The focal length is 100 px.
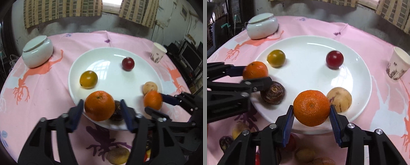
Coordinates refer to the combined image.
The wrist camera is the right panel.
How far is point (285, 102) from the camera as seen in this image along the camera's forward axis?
168 millimetres

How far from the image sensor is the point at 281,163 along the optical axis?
4.26 inches

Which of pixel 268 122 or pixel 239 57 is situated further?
pixel 239 57

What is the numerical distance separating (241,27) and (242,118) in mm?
1411

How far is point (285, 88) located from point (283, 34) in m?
0.232

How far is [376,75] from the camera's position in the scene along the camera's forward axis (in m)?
0.212

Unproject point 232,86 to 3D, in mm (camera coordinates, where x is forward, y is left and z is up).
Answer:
(79, 80, -4)

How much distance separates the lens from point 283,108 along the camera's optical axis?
0.159 meters

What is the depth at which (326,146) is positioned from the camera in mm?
127

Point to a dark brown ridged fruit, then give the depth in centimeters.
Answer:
(273, 92), 15.1 centimeters

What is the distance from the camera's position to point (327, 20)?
76.9 centimetres

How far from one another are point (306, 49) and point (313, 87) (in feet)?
0.397

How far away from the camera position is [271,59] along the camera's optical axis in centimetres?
19.8

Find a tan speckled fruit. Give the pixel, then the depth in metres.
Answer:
[339,99], 0.136 metres

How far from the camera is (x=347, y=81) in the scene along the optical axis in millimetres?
198

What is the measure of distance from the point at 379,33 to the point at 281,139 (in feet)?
3.185

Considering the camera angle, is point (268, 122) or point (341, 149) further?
point (268, 122)

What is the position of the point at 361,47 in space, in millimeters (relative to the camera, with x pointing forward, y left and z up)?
(278, -175, 118)

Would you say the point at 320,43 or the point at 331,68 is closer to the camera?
the point at 331,68
